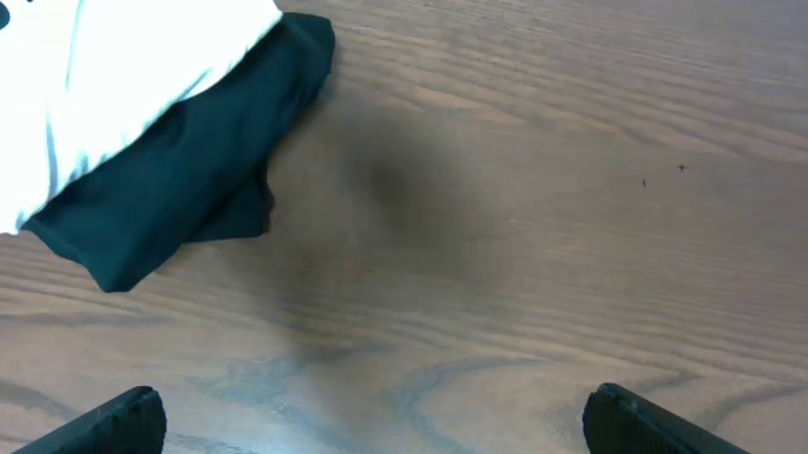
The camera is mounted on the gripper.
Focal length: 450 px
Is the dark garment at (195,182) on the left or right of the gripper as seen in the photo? It's left for the dark garment at (195,182).
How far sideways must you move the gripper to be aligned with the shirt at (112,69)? About 11.7 cm left, I think.
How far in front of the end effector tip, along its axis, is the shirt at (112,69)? I'd say 14.2 cm.
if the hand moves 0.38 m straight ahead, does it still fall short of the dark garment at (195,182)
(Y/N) N
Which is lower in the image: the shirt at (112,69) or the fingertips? In the image, the fingertips appear lower than the shirt at (112,69).
